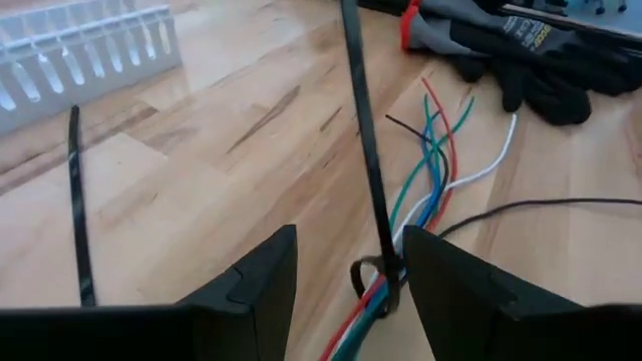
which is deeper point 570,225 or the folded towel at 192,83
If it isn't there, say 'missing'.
missing
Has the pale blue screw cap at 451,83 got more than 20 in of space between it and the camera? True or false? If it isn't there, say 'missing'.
missing
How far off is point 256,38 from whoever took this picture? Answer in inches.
Point 256,38 sits about 13.4 in away.
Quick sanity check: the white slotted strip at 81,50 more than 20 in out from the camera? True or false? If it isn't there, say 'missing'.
false
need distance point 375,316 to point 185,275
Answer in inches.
Estimated: 3.5 in.
